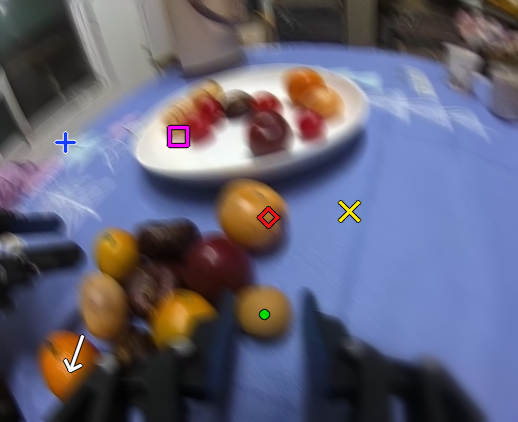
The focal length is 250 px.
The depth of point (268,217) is 14.5 cm.
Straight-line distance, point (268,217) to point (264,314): 5.5 cm.
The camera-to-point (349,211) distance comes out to 17.4 cm.
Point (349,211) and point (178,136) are 21.9 cm apart.
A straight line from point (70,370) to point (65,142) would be 138.3 cm long.
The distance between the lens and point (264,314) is 11.2 cm.
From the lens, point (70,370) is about 8.9 cm away.
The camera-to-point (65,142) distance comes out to 101.6 cm.
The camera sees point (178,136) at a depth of 28.9 cm.
